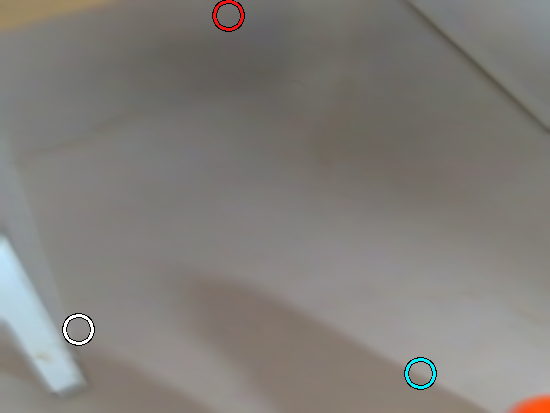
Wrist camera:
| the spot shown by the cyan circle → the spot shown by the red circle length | 26 cm. |
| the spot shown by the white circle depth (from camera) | 23 cm. |
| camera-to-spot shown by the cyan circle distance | 23 cm. |
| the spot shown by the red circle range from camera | 38 cm. |
